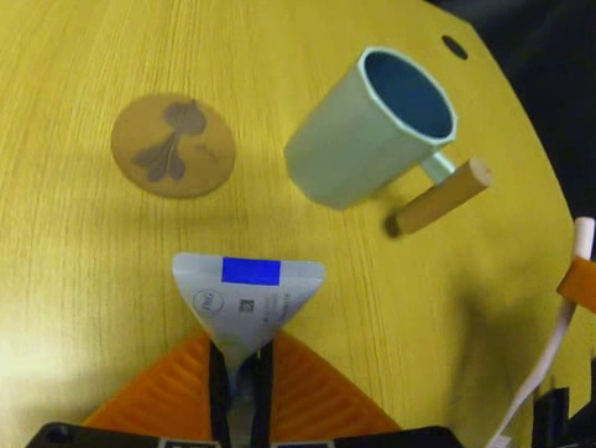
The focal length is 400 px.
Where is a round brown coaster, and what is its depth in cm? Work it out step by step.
Position in the image: (174, 147)
Edge pixels: (111, 145), (234, 145)
Size in pixels = 234 - 111 = 123 px
Actual size: about 7.9 cm
Distance from the camera = focal length * actual size / size in pixels = 400 * 7.9 / 123 = 25.7 cm
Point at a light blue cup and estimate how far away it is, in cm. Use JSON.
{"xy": [377, 129], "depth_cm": 19.8}
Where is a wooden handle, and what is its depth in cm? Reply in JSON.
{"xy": [460, 188], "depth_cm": 20.2}
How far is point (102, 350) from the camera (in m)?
0.171
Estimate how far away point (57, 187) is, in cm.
20.5
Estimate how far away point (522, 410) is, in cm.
23.6
